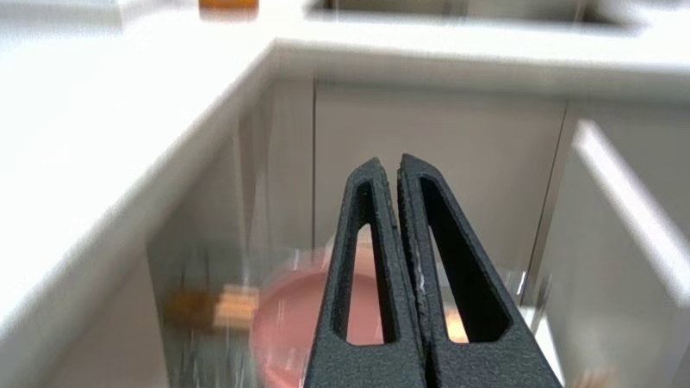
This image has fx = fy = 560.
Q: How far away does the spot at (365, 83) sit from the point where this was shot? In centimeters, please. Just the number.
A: 68.7
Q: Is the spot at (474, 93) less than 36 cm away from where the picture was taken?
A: No
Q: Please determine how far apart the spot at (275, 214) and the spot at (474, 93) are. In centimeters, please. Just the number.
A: 31.3
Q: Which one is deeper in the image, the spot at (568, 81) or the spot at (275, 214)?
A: spot at (275, 214)
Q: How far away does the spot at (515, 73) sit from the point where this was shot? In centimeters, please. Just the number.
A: 65.0
